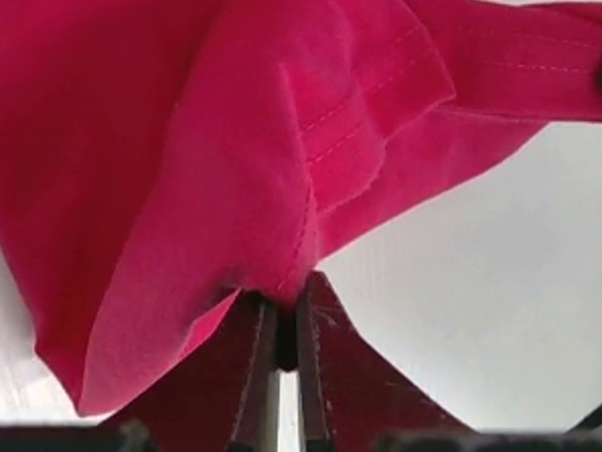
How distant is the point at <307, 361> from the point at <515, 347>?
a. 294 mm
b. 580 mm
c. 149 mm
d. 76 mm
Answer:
a.
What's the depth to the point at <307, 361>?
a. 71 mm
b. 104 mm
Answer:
b.
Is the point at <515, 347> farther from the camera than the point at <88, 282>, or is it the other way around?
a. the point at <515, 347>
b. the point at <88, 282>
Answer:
a.
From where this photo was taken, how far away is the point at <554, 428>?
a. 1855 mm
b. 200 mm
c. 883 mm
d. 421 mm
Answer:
d.
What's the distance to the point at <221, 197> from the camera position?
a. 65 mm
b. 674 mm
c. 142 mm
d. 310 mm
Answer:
c.
